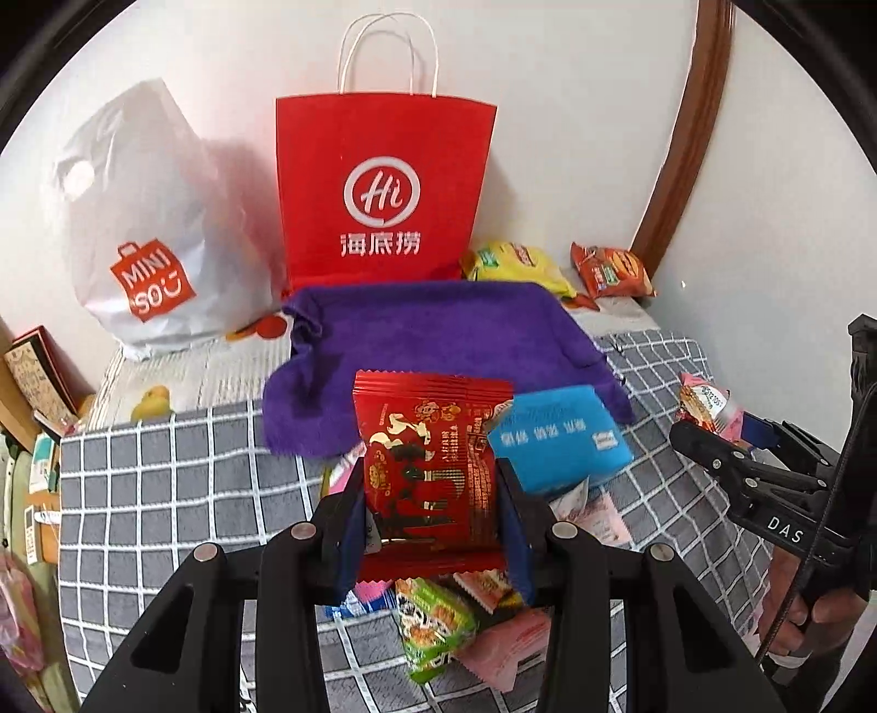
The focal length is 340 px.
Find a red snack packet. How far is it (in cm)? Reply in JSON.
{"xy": [431, 493], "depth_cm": 9.4}
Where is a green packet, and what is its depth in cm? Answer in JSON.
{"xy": [437, 622], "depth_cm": 15.8}
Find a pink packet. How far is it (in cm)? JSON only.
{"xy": [500, 647], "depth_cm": 16.1}
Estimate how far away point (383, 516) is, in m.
0.09
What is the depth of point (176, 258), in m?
0.25
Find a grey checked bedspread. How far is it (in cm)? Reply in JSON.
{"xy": [251, 491], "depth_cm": 23.8}
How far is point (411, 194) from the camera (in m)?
0.33
